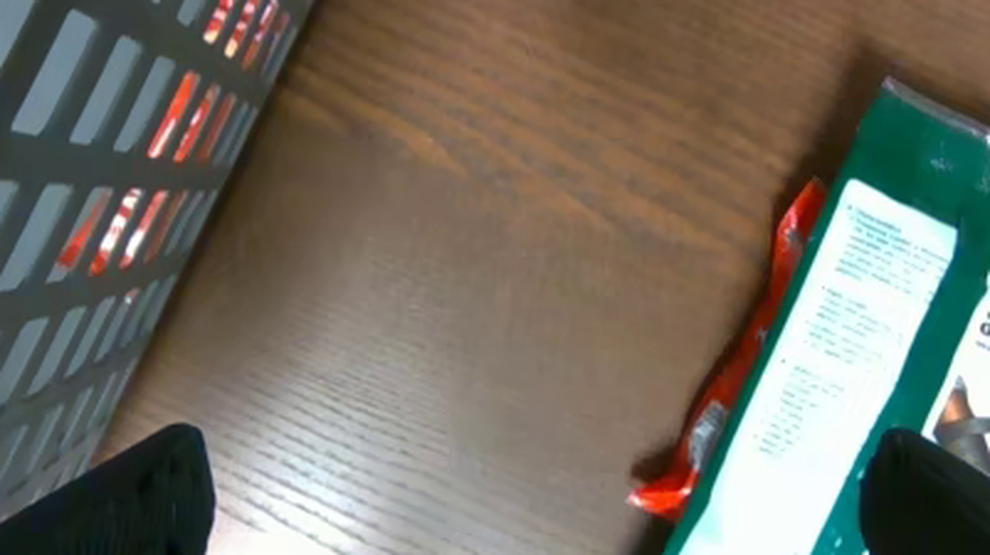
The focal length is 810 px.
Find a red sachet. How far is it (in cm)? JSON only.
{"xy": [660, 497], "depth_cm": 35.2}
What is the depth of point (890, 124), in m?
0.334
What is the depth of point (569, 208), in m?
0.372
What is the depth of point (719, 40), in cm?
38.0
